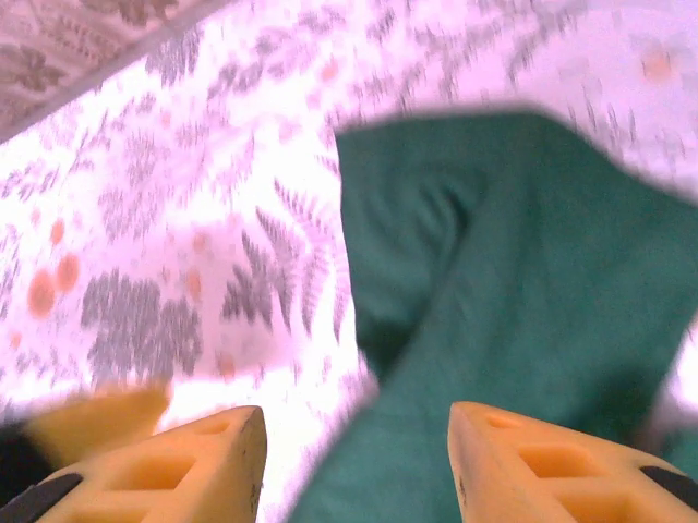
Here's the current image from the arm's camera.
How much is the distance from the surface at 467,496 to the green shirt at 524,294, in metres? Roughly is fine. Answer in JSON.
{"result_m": 0.11}
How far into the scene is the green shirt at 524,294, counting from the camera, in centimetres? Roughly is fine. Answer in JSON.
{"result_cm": 18}
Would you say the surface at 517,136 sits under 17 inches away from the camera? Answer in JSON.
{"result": true}
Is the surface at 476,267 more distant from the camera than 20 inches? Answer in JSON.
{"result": false}
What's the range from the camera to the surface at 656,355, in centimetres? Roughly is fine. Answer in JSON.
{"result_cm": 16}
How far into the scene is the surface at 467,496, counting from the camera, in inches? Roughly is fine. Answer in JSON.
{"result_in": 3}
